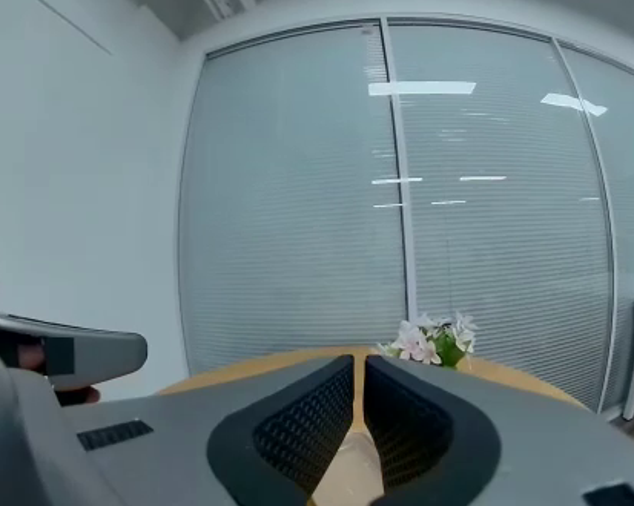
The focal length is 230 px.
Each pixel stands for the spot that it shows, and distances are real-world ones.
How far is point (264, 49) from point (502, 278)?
62.50 inches

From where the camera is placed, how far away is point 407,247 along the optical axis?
0.825 metres

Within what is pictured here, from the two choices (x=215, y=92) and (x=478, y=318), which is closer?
(x=478, y=318)

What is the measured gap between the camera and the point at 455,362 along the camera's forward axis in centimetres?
39.4

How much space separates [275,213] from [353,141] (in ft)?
1.426

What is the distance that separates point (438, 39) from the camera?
779 millimetres

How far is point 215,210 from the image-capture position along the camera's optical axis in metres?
1.017

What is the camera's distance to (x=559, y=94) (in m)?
0.616

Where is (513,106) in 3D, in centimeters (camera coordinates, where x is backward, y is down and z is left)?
(-69.7, -67.6, -86.3)

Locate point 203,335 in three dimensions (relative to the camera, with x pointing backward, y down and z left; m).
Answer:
(-1.032, 0.375, 0.530)

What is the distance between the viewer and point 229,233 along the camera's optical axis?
0.998m

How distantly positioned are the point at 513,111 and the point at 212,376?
1.536 metres

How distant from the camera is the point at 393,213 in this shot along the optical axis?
0.841m

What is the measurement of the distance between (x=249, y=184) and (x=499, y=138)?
1103 millimetres

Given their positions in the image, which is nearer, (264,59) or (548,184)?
(548,184)

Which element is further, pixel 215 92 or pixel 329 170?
pixel 215 92

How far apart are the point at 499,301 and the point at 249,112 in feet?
4.516

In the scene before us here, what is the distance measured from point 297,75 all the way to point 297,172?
0.502 meters

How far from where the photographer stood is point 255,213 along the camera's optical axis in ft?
3.181

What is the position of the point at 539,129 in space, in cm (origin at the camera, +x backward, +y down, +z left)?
(-66.5, -56.8, -98.4)

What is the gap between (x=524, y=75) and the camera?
2.193 ft
